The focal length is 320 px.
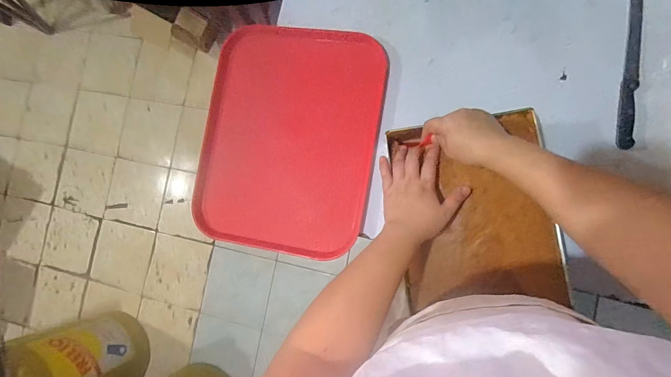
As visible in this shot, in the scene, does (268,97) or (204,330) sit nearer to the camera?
(268,97)

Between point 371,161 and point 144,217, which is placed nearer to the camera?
point 371,161

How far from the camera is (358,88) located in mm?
643

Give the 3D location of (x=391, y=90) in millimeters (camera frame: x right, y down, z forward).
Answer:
(110, -192, 633)

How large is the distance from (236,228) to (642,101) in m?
0.78

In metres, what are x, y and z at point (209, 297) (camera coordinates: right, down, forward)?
(-0.572, 0.495, 1.476)

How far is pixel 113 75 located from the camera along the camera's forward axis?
5.239 ft

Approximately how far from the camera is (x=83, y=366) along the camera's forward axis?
121.2cm

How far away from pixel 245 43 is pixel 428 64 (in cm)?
37.1

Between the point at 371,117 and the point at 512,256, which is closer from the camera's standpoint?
the point at 512,256

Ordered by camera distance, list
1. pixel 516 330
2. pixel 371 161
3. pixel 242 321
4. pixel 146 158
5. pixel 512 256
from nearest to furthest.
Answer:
pixel 516 330, pixel 512 256, pixel 371 161, pixel 242 321, pixel 146 158

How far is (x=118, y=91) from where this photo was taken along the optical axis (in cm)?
161.4

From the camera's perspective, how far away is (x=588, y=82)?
584 mm

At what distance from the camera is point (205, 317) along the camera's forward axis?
57.40 inches

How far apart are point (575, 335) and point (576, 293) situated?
1.145 ft

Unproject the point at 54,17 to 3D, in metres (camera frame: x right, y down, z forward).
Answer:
(-1.523, -0.930, 1.755)

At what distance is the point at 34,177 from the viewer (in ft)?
5.80

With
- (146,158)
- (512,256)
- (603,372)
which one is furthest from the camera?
(146,158)

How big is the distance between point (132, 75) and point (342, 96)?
1429 millimetres

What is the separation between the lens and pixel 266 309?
4.637 feet

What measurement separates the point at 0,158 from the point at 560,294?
2.52m

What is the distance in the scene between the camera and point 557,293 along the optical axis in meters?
0.50

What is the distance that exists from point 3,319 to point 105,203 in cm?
81.7
